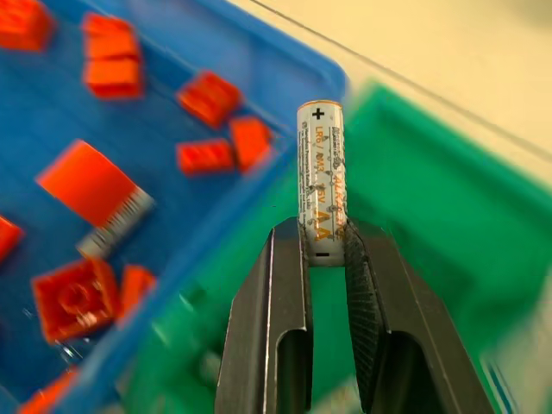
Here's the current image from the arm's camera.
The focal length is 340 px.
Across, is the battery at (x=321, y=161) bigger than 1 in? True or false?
False
